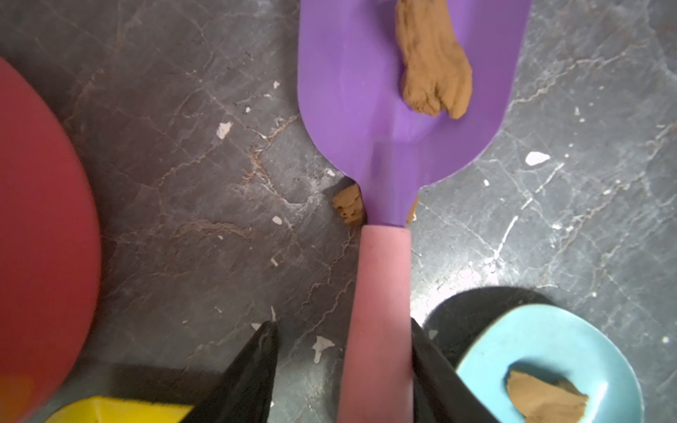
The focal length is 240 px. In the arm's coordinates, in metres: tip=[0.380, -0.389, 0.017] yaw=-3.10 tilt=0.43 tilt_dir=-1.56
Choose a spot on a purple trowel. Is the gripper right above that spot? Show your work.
Purple trowel: pixel (396, 148)
Going straight down, the gripper lands at: (338, 336)
Error right in the image ≈ 0.022 m
Error up in the image ≈ 0.069 m
Image right, in the arm's axes = (cos(yaw), sin(yaw)) = (cos(-3.10), sin(-3.10)) = (-0.999, -0.042)
Image up, in the arm's axes = (-sin(yaw), cos(yaw)) = (0.042, -0.999)
Move = error right × image right + error up × image up = 0.022 × (-0.999, -0.042) + 0.069 × (0.042, -0.999) = (-0.019, -0.070) m
Goal = tip + move = (0.380, -0.389) + (-0.019, -0.070) = (0.361, -0.459) m
Distance to move = √((-0.019)² + (-0.070)²) = 0.073 m
Lined up (within 0.02 m)? 0.073 ≥ 0.02, so no
